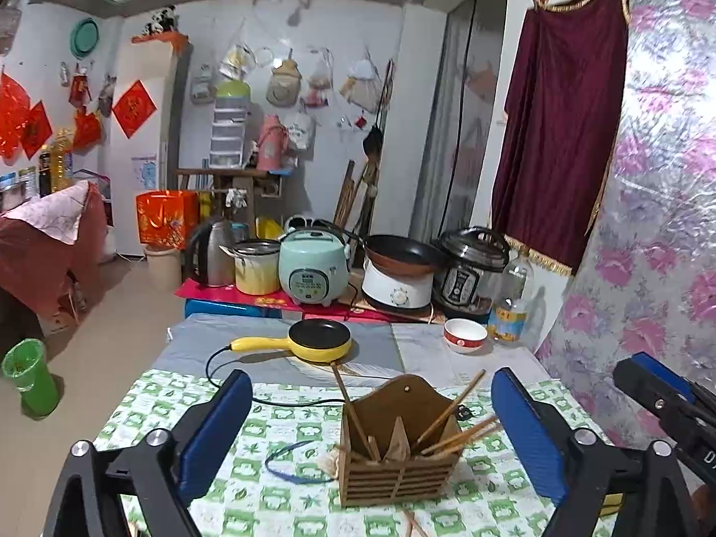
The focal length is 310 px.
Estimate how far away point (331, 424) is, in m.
0.50
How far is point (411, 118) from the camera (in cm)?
198.8
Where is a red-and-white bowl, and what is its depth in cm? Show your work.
Pixel: (465, 335)
Edge pixels: (442, 333), (487, 339)
Apparent size = √((487 - 442)² + (339 - 333)²) = 45 px
Physical size ≈ 12.0 cm
Distance from the camera = focal length · physical size / apparent size = 310 · 12.0 / 45 = 82.7 cm
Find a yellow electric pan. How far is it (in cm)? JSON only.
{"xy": [321, 339], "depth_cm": 70.8}
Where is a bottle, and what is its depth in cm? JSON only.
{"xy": [511, 301], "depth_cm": 82.8}
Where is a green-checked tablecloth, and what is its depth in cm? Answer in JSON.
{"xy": [270, 525], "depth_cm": 29.9}
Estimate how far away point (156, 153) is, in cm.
166.3
